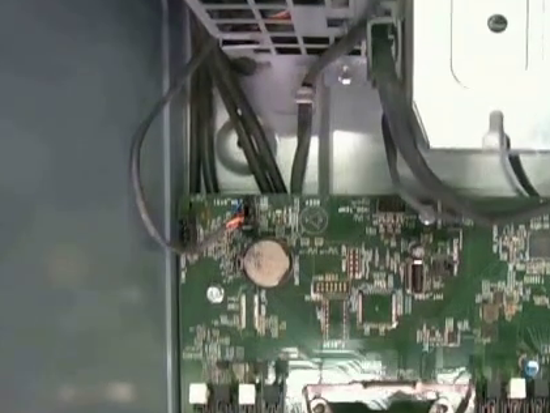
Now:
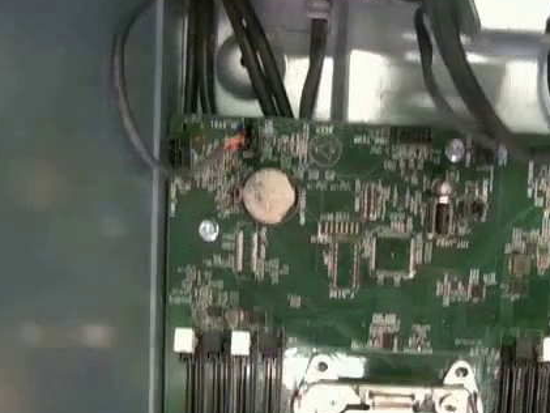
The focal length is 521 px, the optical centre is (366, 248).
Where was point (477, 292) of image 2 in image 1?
[453, 338]
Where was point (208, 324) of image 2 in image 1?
[218, 376]
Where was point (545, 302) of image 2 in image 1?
[513, 344]
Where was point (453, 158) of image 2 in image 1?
[427, 222]
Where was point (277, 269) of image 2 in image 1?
[276, 325]
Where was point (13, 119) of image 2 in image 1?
[59, 240]
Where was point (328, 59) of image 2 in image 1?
[314, 137]
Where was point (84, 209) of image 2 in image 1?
[112, 296]
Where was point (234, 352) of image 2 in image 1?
[241, 401]
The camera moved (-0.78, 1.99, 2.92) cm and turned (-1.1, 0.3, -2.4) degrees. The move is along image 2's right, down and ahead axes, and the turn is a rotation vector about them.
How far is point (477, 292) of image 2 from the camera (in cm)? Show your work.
Match in image 1: (453, 338)
Lens distortion: small
With the camera's turn undone = (453, 338) rotated by (1.1, -0.3, 2.4) degrees = (446, 331)
Shift in y = 331 - 292 = 39 px
Pixels from centre = 331 - 248 = 83 px
Depth = (focal length * move down - pixels from centre * move ahead) / shift = (521 * 1.99 - 83 * 2.92) / 39 = (1036.79 - 242.36) / 39 = 794.43 / 39 = 20.4 cm
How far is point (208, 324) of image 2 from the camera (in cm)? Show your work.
Match in image 1: (218, 376)
Lens distortion: small
With the camera's turn undone = (218, 376) rotated by (1.1, -0.3, 2.4) degrees = (211, 359)
Shift in y = 359 - 324 = 35 px
Pixels from centre = 359 - 248 = 111 px
Depth = (focal length * move down - pixels from centre * move ahead) / shift = (521 * 1.99 - 111 * 2.92) / 35 = (1036.79 - 324.12) / 35 = 712.67 / 35 = 20.4 cm
